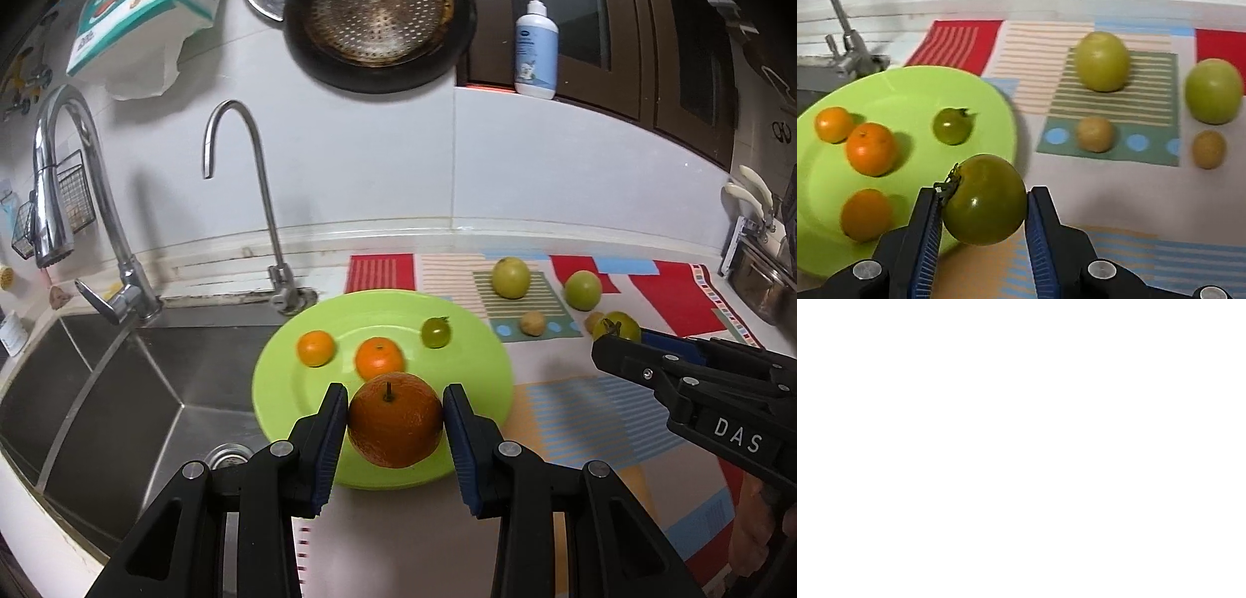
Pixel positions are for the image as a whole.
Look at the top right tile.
The green tomato at x=985, y=199 has a depth from the camera of 11 centimetres.
